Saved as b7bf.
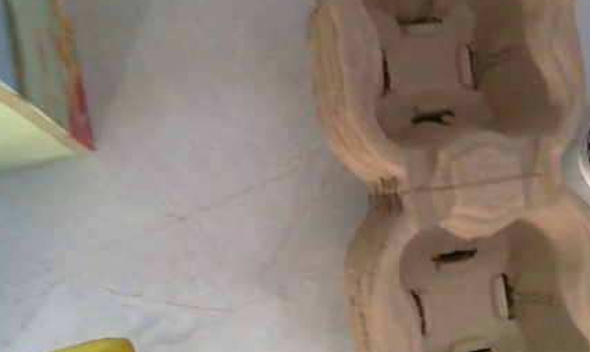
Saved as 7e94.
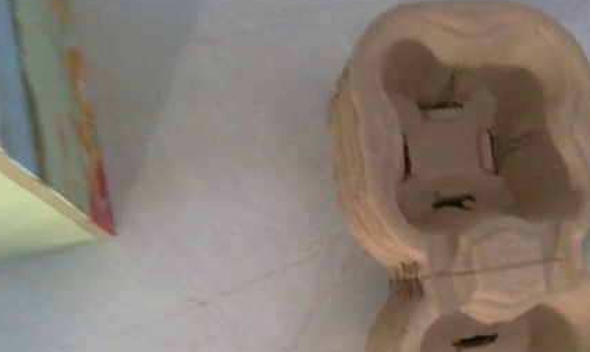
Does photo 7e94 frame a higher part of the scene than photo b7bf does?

Yes

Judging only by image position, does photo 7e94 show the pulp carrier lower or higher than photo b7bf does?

Lower

